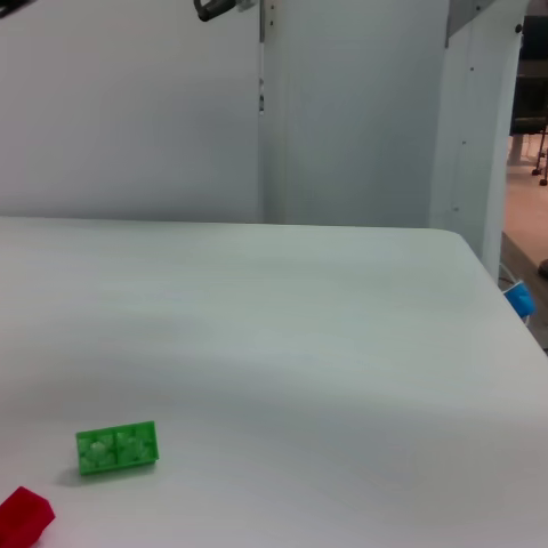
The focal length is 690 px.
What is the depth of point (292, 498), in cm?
26.6
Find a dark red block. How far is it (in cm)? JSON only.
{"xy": [6, 518], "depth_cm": 23.6}
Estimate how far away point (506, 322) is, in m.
0.442
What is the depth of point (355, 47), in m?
0.687
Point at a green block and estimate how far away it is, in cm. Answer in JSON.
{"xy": [117, 446], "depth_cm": 28.4}
